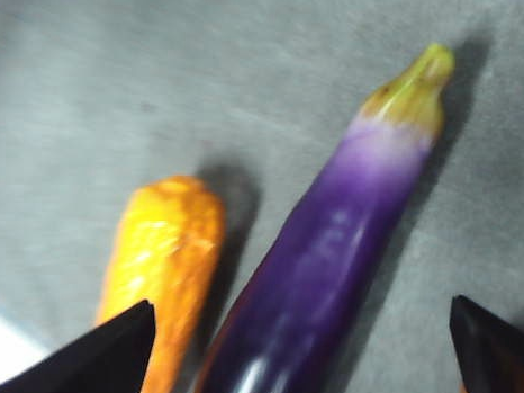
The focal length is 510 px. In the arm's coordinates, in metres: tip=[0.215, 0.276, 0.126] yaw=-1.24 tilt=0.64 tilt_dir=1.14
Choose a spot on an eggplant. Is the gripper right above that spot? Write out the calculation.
Eggplant: at (267, 365)
Spot straight below the gripper: (418, 275)
Offset right in the image ≈ -0.046 m
Offset up in the image ≈ -0.032 m
Image right, in the arm's axes = (cos(yaw), sin(yaw)) = (cos(-1.24), sin(-1.24)) = (0.325, -0.946)
Image up, in the arm's axes = (-sin(yaw), cos(yaw)) = (0.946, 0.325)
Move = offset right · image right + offset up · image up = -0.046 · (0.325, -0.946) + (-0.032) · (0.946, 0.325) = (-0.045, 0.033) m
Target = tip + move = (0.215, 0.276) + (-0.045, 0.033) = (0.170, 0.309) m
Distance to move = √((-0.045)² + 0.033²) = 0.056 m
Lined up (within 0.02 m)? 0.056 ≥ 0.02, so no
